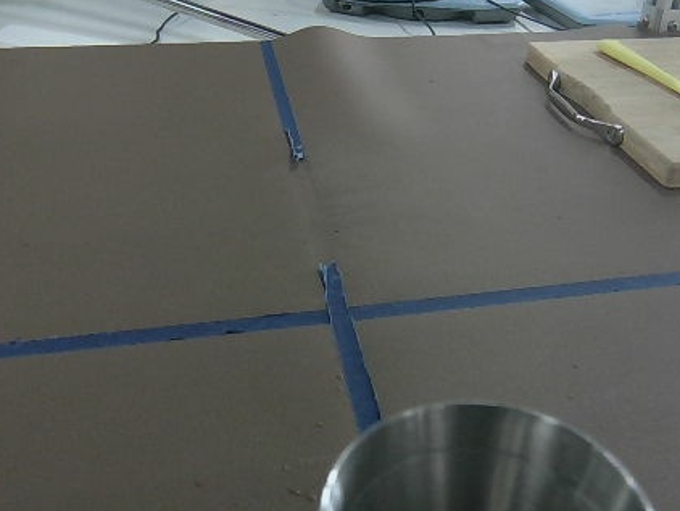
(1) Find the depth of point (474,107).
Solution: 54.5 centimeters from the camera.
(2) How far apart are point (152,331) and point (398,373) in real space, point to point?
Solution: Roughly 10.8 centimeters in a straight line.
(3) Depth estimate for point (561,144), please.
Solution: Maybe 49.2 centimeters.
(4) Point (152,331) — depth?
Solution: 32.8 centimeters from the camera.
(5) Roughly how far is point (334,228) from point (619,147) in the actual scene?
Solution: Around 21.4 centimeters, point to point.
